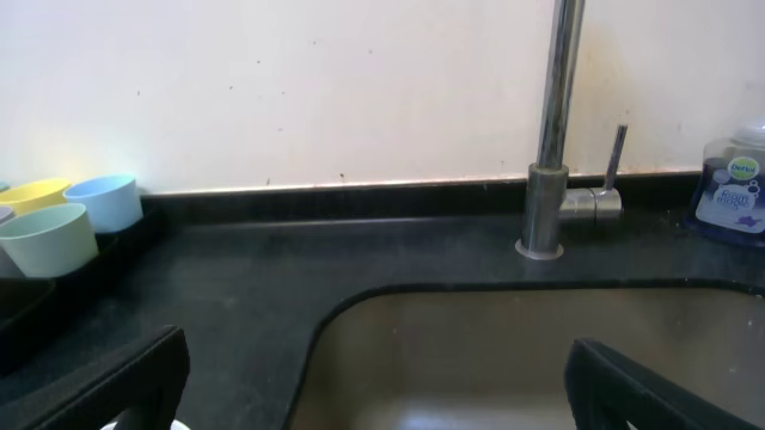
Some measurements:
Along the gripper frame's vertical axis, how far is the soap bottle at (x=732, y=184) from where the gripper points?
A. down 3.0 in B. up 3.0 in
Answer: A. down 3.0 in
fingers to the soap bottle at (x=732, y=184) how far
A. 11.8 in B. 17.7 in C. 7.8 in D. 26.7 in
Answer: B. 17.7 in
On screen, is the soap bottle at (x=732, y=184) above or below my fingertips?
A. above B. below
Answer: A. above
